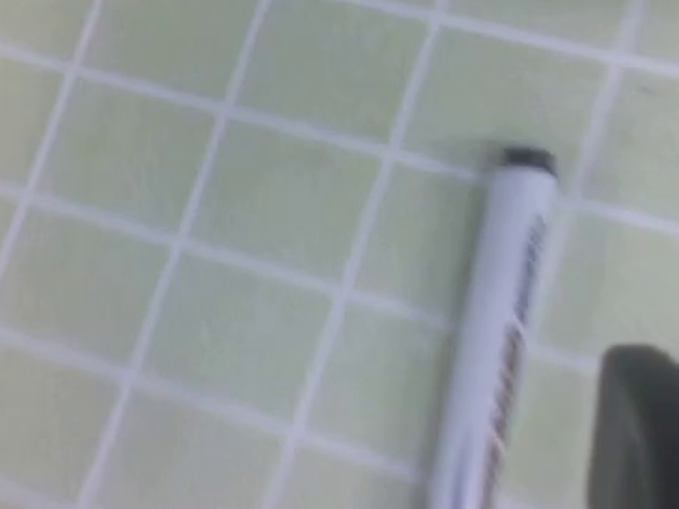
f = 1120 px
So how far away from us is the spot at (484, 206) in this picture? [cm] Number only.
29.3

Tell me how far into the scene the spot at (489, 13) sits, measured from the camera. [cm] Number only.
29.8

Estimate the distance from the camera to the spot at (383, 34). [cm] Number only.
30.2

